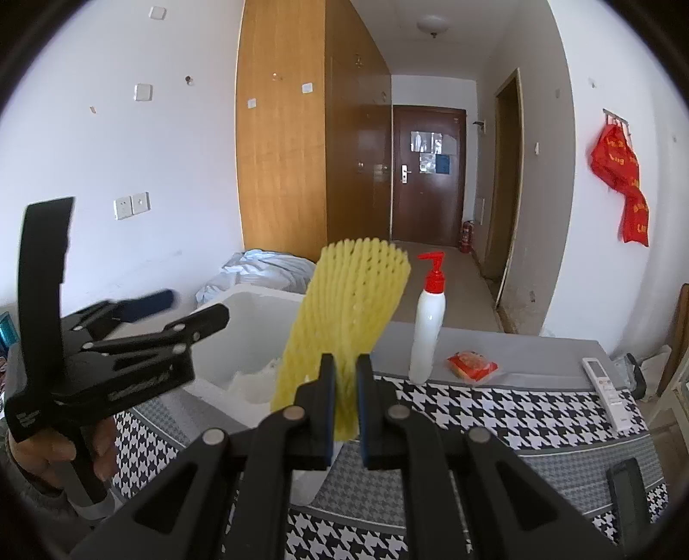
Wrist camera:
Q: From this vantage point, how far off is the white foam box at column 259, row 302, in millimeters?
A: It's about 312 mm away.
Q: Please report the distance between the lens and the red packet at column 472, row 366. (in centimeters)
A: About 37.6 cm from the camera.
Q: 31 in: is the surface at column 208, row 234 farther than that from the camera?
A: Yep.
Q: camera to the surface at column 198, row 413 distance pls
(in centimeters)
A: Around 17.4 cm.
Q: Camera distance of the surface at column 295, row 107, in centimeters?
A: That's 114.8 cm.
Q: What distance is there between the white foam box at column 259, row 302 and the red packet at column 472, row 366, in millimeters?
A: About 332 mm apart.
